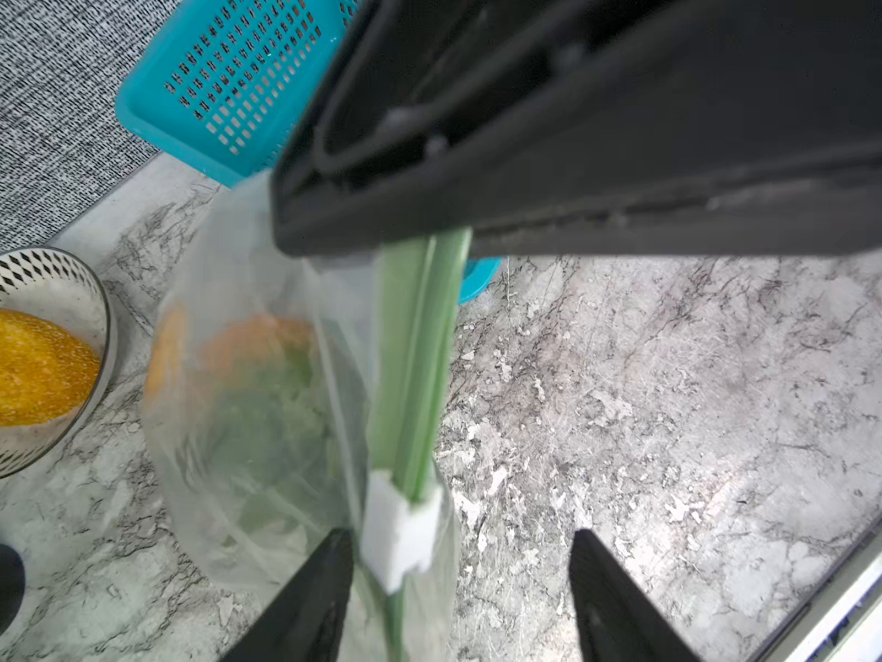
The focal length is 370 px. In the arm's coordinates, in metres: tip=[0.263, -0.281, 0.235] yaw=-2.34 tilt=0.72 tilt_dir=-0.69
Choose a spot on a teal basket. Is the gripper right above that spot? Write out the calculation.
Teal basket: at (216, 90)
Going straight down, the gripper lands at: (471, 471)
Offset right in the picture ≈ -0.230 m
Offset up in the picture ≈ 0.317 m
Picture right, in the arm's axes = (cos(yaw), sin(yaw)) = (cos(-2.34), sin(-2.34)) = (-0.696, -0.718)
Picture up, in the arm's axes = (-sin(yaw), cos(yaw)) = (0.718, -0.696)
Move = offset right × picture right + offset up × picture up = -0.230 × (-0.696, -0.718) + 0.317 × (0.718, -0.696) = (0.388, -0.055) m
Target = tip + move = (0.263, -0.281) + (0.388, -0.055) = (0.651, -0.336) m
Distance to move = √(0.388² + (-0.055)²) = 0.392 m
Lined up (within 0.02 m)? 0.392 ≥ 0.02, so no
